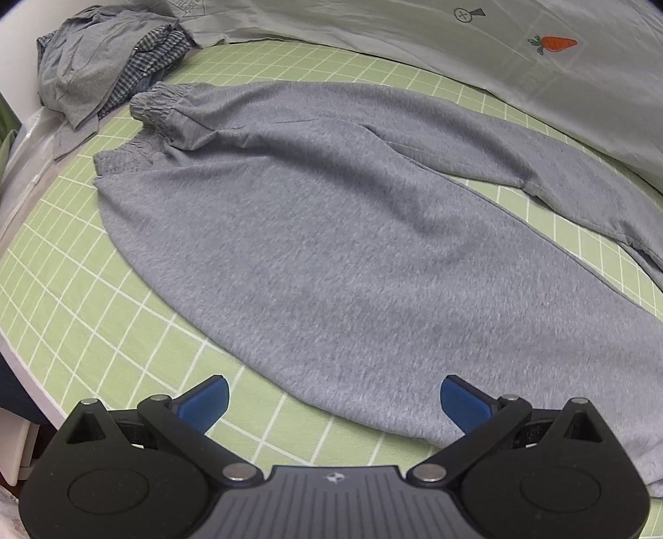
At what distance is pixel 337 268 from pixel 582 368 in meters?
0.243

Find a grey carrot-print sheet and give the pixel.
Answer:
(506, 45)

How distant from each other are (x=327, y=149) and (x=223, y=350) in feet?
0.679

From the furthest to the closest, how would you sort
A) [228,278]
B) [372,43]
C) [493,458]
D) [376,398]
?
[372,43]
[228,278]
[376,398]
[493,458]

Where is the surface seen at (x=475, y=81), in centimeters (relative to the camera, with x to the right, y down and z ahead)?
(23.5, -32.2, 43.4)

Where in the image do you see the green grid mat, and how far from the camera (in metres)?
[98, 316], 0.250 metres

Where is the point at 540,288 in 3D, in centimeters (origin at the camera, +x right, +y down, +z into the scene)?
(18.8, 1.3, 24.6)

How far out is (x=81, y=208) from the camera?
32.0 centimetres

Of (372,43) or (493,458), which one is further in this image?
(372,43)

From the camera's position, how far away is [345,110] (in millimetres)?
339

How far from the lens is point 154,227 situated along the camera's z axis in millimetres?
290

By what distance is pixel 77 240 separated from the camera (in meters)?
0.295

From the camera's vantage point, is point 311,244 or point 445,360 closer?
point 445,360

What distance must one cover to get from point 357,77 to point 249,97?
181 millimetres

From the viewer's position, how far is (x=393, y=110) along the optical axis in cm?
34.3

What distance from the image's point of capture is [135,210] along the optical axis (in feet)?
0.980

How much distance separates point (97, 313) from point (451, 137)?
42.1 cm

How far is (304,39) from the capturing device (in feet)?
1.650

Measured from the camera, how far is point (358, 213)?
28.2 centimetres

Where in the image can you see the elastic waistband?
[159,105]
